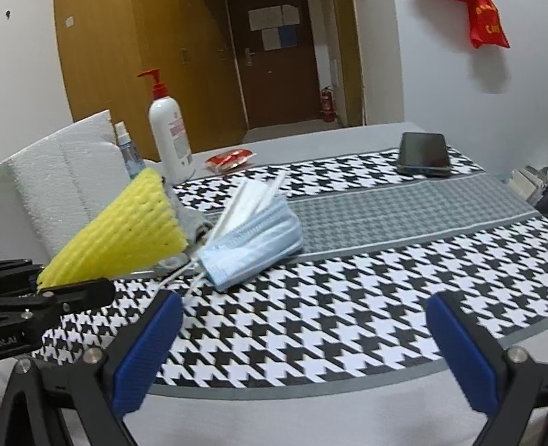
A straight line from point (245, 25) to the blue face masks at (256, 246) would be 3.91 m long.
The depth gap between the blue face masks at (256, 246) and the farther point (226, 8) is 2.79 m.
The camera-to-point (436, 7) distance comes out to 0.92 m.
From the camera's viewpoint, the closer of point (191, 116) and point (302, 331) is point (302, 331).
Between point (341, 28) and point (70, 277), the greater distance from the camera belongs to point (341, 28).
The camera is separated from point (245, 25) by 3.17 m.
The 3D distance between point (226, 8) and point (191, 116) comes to 2.29 m.
